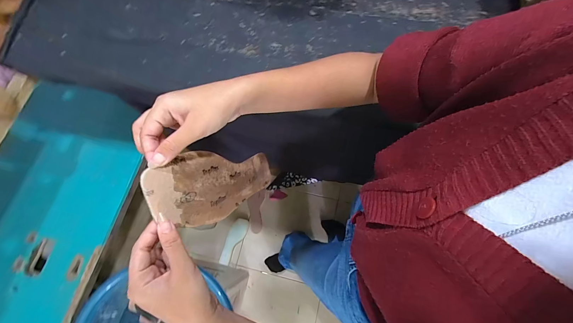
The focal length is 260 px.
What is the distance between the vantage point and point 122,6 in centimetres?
55.4

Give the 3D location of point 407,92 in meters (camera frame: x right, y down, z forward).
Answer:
(0.137, -0.078, 0.296)

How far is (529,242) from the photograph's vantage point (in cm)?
16.9

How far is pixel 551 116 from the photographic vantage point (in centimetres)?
16.9

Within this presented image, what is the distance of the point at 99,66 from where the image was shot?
1.657 ft

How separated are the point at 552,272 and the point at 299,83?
253mm

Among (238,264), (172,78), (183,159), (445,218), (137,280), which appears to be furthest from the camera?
(238,264)

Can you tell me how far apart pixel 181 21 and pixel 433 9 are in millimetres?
519

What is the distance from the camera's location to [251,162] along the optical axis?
0.410 m

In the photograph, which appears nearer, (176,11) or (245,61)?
(245,61)

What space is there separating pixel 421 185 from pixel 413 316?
0.108m

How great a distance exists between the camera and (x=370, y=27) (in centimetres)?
50.2

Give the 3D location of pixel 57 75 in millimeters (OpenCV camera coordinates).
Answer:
(-442, -166, 509)

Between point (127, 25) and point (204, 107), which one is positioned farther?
point (127, 25)

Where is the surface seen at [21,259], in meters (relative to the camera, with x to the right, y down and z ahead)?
(-0.683, 0.251, 0.677)

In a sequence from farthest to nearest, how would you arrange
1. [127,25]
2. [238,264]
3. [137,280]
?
[238,264]
[127,25]
[137,280]

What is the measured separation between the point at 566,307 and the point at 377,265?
0.138 metres

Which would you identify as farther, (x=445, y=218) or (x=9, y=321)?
(x=9, y=321)

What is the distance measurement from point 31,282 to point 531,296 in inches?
38.07

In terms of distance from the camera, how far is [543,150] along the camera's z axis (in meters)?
0.171

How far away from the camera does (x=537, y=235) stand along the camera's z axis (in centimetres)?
16.8

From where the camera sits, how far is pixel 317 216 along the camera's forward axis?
4.130ft

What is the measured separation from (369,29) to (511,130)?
389 millimetres
